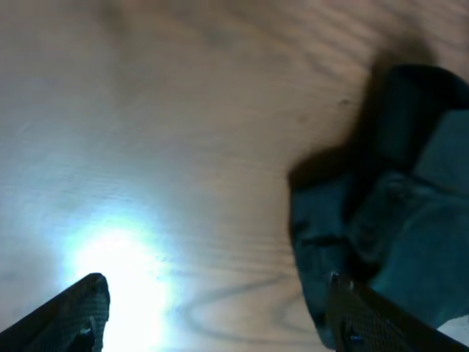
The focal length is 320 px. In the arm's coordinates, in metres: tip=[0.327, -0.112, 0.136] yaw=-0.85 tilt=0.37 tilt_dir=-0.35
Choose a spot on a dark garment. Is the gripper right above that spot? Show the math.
Dark garment: pixel (360, 235)
Spot straight below the gripper: (150, 169)
Error right in the picture ≈ 0.157 m
Error up in the picture ≈ -0.056 m
Picture right, in the arm's axes = (cos(yaw), sin(yaw)) = (cos(-0.85), sin(-0.85)) = (0.660, -0.751)
Picture up, in the arm's axes = (-sin(yaw), cos(yaw)) = (0.751, 0.660)
Move = error right × picture right + error up × picture up = 0.157 × (0.660, -0.751) + (-0.056) × (0.751, 0.660) = (0.062, -0.155) m
Goal = tip + move = (0.327, -0.112) + (0.062, -0.155) = (0.389, -0.267) m
Length of the move = √(0.062² + (-0.155)²) = 0.167 m
Lined up (within 0.02 m)? 0.167 ≥ 0.02, so no
